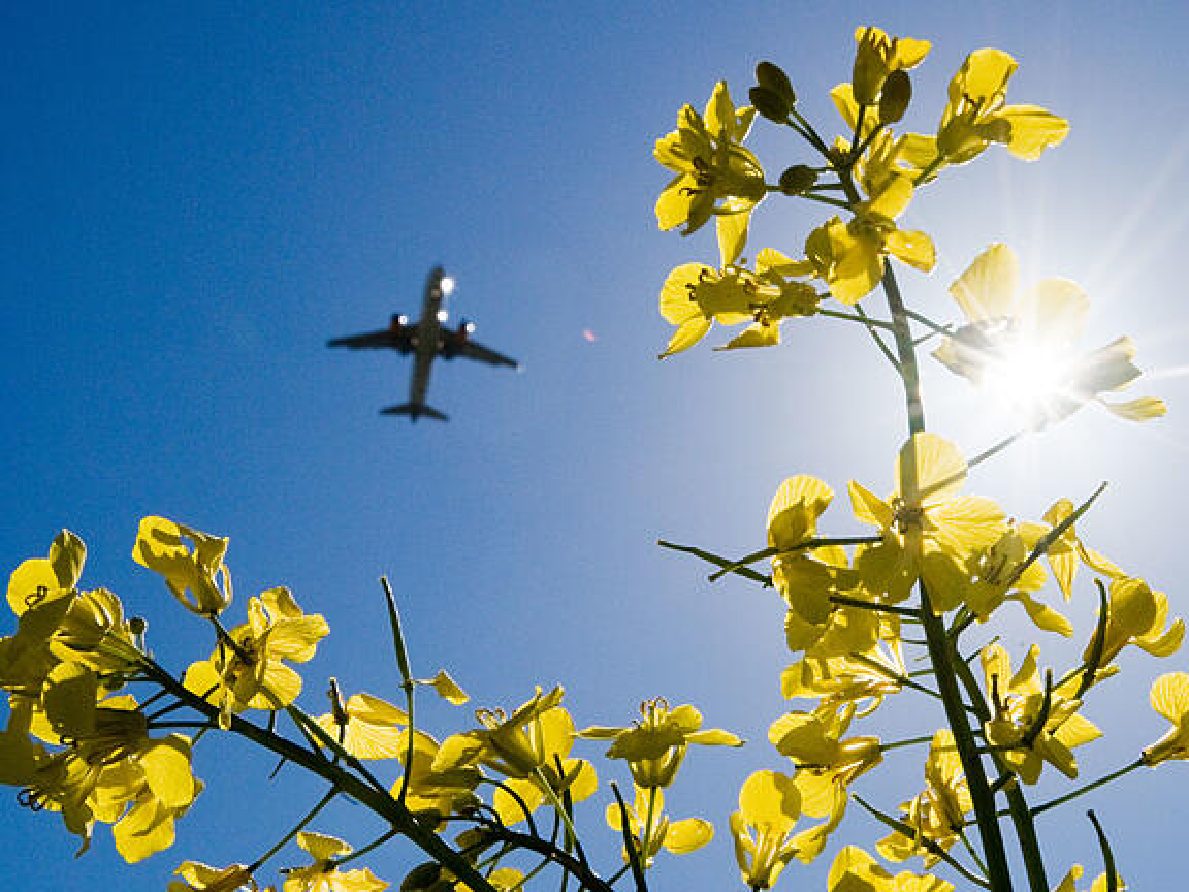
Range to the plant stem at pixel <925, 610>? About 13.2 cm.
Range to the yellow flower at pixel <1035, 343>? About 14.3 cm.
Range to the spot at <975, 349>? About 13.3 cm.
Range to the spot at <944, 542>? About 13.3 cm.
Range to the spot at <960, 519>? About 13.5 cm.
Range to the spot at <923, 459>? About 13.1 cm.
